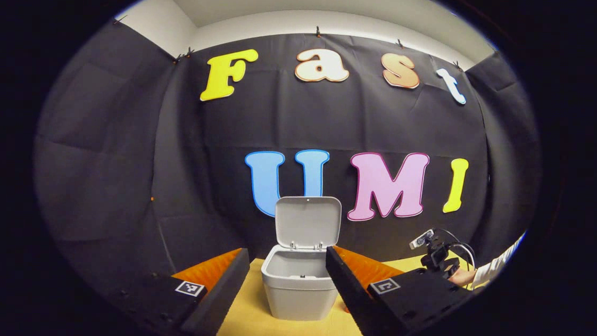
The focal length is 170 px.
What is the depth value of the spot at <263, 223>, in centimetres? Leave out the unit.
71.4

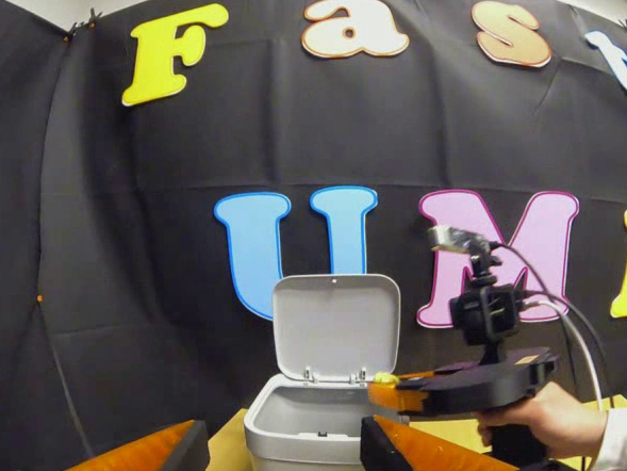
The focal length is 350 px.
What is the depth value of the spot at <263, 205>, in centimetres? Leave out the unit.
69.7

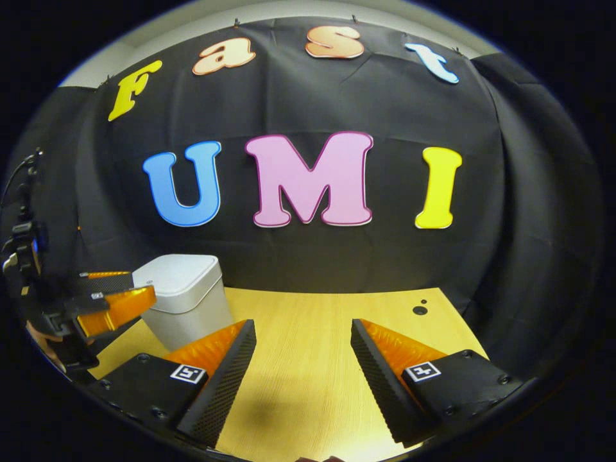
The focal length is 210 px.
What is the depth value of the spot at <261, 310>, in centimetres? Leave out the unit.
64.6

